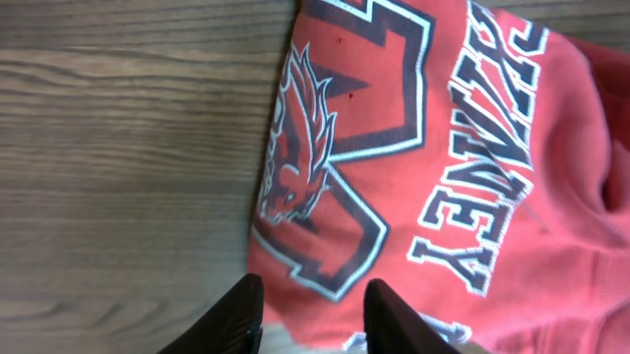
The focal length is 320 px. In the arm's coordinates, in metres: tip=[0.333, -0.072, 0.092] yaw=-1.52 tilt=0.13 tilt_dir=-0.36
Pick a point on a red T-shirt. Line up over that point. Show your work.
Red T-shirt: pixel (445, 190)
Spot straight below the gripper: (307, 205)
Offset right in the image: about 0.063 m
Offset up in the image: about 0.011 m
Image right, in the arm's axes = (cos(yaw), sin(yaw)) = (cos(-1.52), sin(-1.52)) = (0.051, -0.999)
Image up, in the arm's axes = (-sin(yaw), cos(yaw)) = (0.999, 0.051)
Move = offset right * image right + offset up * image up = 0.063 * (0.051, -0.999) + 0.011 * (0.999, 0.051) = (0.014, -0.062) m
Goal = tip + move = (0.333, -0.072) + (0.014, -0.062) = (0.347, -0.134) m
Length of the move = sqrt(0.014^2 + (-0.062)^2) = 0.064 m
Lined up before moving (within 0.02 m)? 0.064 >= 0.02, so no
